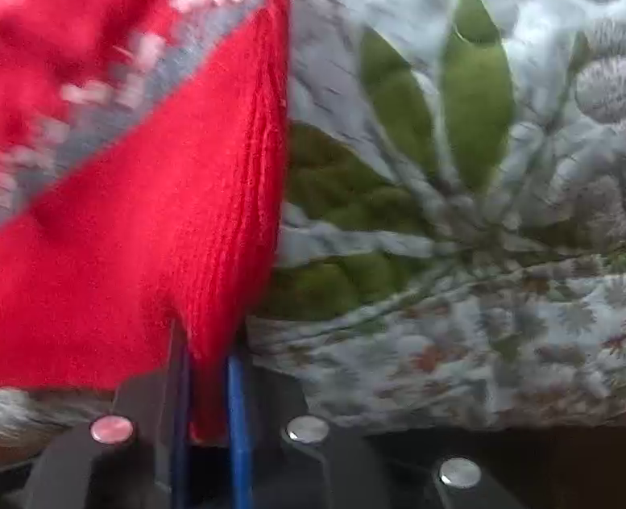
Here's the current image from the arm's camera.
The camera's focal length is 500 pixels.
Find the distance between point (200, 92) and point (312, 474). In cm, please. Leave out the unit.
12.7
what is distance of point (223, 57) to the camera
In cm, please. Leave out the unit.
15.0
What's the 3D distance point (541, 358) to point (203, 69) (cm)? Leave out the unit.
16.8
From this vantage point, how far off is point (511, 343) (cm)? Leave out the unit.
18.4
Please tell me whether point (312, 474) or point (203, 69) is farther from the camera.
point (203, 69)
Kindly provide the distance between point (511, 343) and point (223, 57). In cm, please. Leave out the unit.
15.0
